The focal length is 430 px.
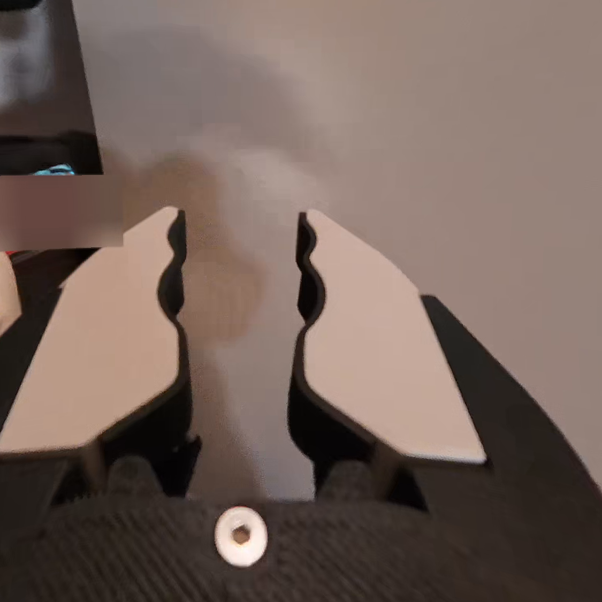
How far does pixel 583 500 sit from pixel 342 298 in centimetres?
4.8

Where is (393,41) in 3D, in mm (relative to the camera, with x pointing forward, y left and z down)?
(275, -60, -176)

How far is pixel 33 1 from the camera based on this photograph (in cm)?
23.5

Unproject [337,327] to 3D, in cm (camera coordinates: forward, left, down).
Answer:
(8.9, -0.6, 0.4)

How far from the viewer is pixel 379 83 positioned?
258 millimetres

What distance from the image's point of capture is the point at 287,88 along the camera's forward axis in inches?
9.69

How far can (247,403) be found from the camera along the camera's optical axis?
17.9 centimetres

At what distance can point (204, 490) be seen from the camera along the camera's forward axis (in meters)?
0.17

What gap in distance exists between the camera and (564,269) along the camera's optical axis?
225 millimetres

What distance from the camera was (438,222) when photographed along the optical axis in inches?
8.85

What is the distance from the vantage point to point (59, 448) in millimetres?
63

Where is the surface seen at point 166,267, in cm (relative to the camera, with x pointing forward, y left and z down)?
(9.7, 3.2, -0.9)

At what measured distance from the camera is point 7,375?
0.07 metres
